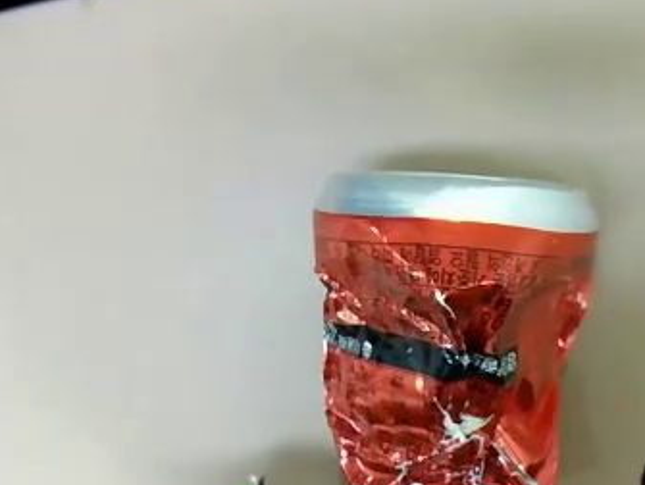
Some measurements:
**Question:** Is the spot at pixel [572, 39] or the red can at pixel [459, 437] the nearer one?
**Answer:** red can at pixel [459, 437]

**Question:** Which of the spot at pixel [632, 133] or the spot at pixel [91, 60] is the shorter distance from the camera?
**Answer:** spot at pixel [632, 133]

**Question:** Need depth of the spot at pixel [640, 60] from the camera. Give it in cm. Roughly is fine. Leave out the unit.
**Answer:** 14

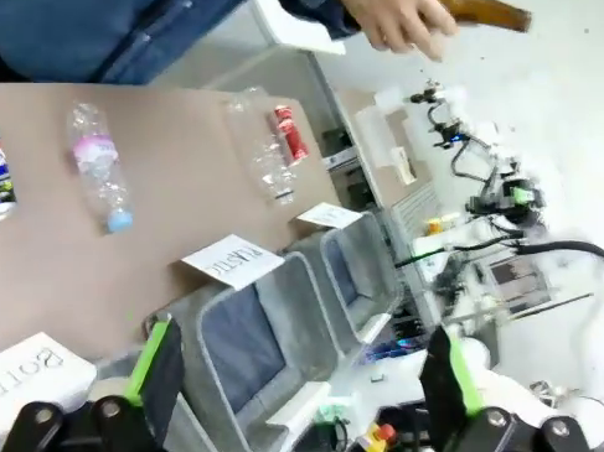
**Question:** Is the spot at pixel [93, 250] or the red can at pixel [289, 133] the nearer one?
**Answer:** spot at pixel [93, 250]

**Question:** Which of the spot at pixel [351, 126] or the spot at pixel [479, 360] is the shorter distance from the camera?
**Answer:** spot at pixel [479, 360]

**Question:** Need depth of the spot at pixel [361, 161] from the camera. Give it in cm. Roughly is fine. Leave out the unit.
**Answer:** 194

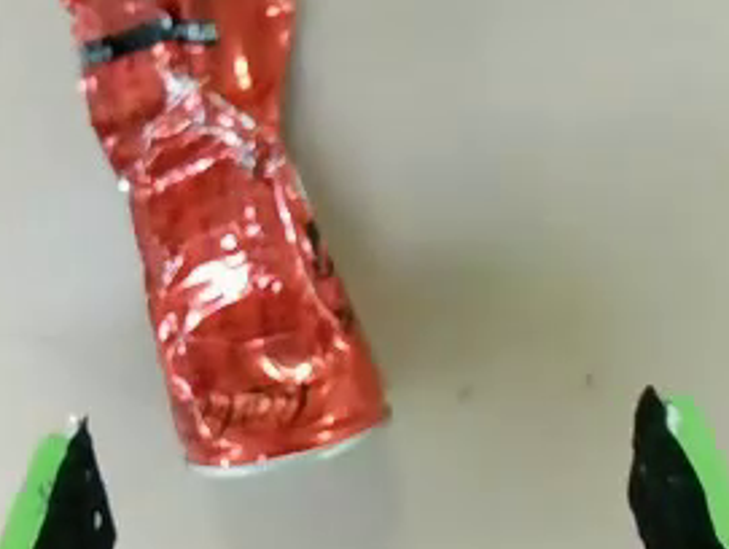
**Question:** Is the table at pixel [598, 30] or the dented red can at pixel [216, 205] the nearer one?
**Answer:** dented red can

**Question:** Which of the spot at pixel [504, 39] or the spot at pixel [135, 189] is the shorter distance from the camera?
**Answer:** spot at pixel [135, 189]

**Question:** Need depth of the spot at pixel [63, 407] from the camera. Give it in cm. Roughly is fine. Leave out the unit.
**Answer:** 26

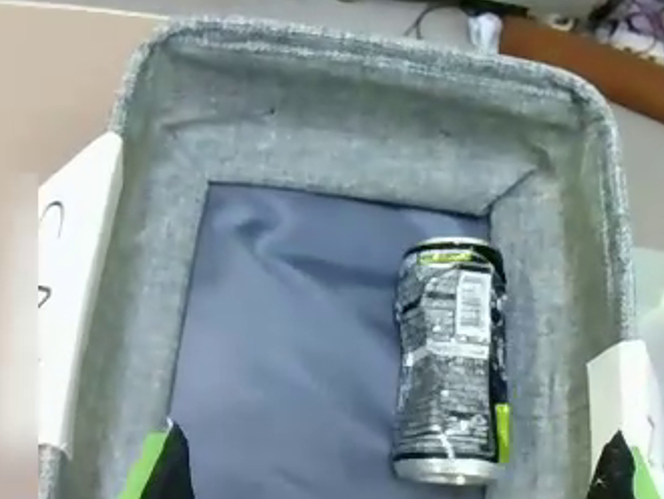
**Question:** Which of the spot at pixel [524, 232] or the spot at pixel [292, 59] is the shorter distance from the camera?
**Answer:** spot at pixel [292, 59]

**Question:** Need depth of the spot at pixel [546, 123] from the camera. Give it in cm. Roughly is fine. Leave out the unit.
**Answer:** 35

